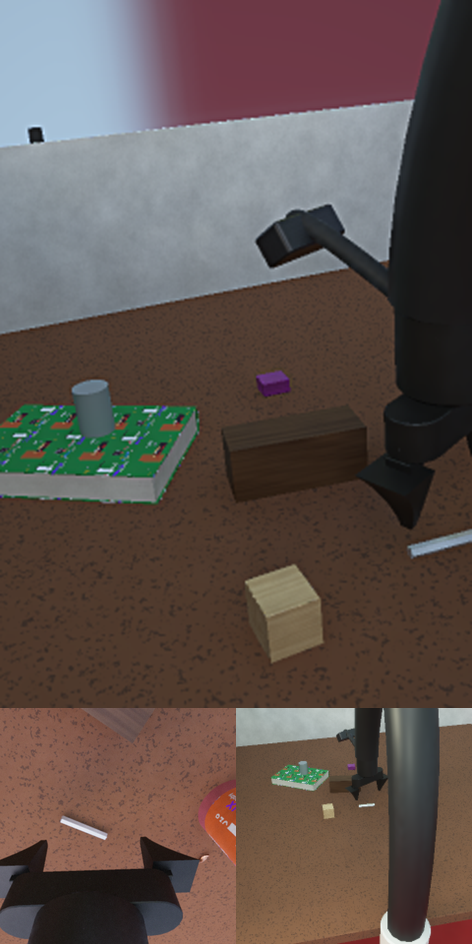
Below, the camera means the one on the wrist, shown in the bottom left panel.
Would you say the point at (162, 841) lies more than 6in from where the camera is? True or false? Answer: True.
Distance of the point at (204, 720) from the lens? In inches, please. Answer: 6.6in.
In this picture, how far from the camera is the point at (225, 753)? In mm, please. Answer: 184mm.
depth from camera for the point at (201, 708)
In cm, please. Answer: 16.2cm.
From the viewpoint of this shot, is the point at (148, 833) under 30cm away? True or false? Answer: True.
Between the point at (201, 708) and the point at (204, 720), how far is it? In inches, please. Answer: 0.4in.
